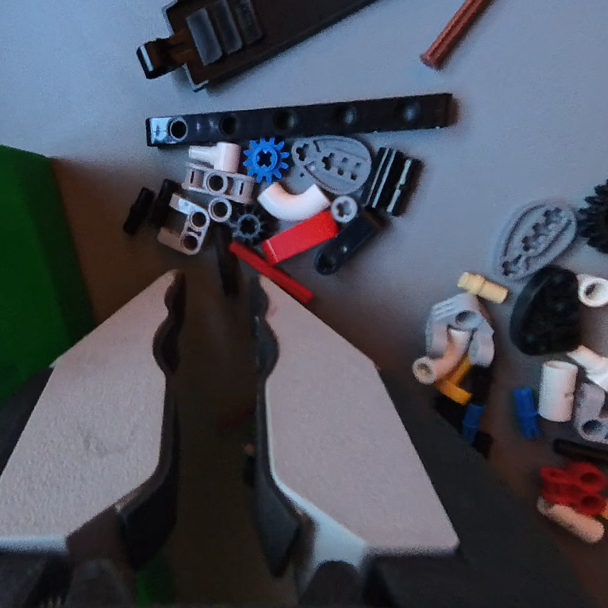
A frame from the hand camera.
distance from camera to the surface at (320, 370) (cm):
9.6
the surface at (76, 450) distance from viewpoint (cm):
7.0
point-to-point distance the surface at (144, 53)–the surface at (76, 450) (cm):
10.9
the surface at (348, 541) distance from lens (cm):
6.5
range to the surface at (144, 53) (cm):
12.6
